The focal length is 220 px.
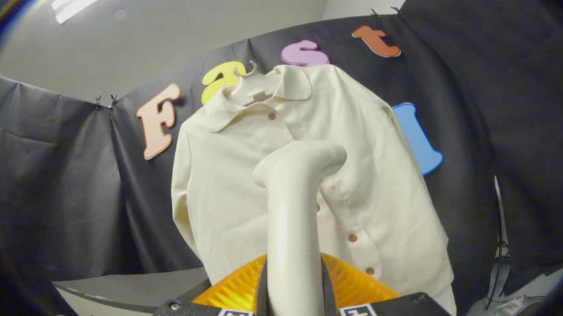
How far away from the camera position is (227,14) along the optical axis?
5.462 feet

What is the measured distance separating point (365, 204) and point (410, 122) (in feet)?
1.777

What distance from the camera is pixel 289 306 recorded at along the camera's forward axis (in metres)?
0.083

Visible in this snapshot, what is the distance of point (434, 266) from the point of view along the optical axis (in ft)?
0.769

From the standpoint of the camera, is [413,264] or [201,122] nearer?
[413,264]

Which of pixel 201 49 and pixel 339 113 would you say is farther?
pixel 201 49

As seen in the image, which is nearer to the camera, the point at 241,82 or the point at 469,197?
the point at 241,82

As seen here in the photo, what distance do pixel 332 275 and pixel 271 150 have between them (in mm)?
291

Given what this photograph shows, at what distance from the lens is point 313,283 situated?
9.5 cm

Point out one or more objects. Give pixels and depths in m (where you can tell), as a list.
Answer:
- hanger [250, 90]
- cream button-up shirt [239, 180]: 0.363 m
- dark cable [500, 257]
- cream garment steamer [295, 226]

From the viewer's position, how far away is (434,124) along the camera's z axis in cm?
65.5

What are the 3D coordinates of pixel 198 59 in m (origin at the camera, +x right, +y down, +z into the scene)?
(-0.434, -0.578, 0.949)

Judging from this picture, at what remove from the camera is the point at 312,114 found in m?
0.398

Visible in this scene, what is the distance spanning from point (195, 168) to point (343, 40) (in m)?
0.935

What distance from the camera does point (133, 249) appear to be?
0.628 meters

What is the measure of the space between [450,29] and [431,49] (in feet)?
0.864

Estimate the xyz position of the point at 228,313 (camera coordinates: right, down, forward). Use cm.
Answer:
(-2.3, 7.1, 6.3)

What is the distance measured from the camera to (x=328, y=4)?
1.809 meters
